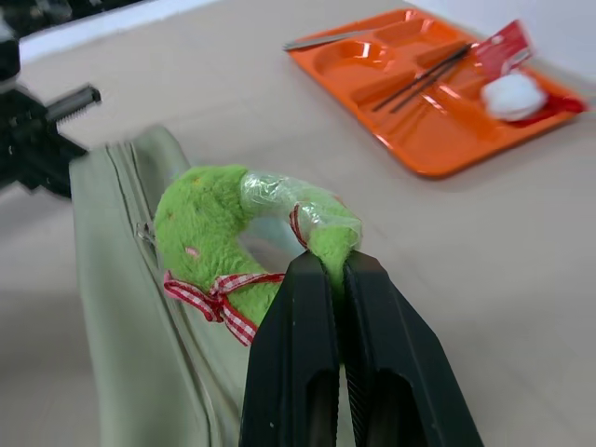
[request] Assess if the point at [343, 222] is at a larger distance from the camera than the point at [276, 57]. (yes/no)
[reply] No
[request] I need to know which is nearer the camera, the red checked ribbon at [218, 301] or the point at [74, 156].
[reply] The red checked ribbon at [218, 301] is in front.
[request] The point at [161, 136] or the point at [304, 317]: which one is nearer the camera?
[reply] The point at [304, 317] is nearer the lens.
[request] Please identify which of the point at [223, 193] and the point at [341, 235] is nearest the camera.
[reply] The point at [341, 235], by the look of it.
[request] Between the point at [276, 57] and the red checked ribbon at [218, 301], what's the distance?
[reply] roughly 20.4 inches
[request] what's the real distance the point at [304, 317] to the point at [223, 193]
[reply] 3.0 inches or so.
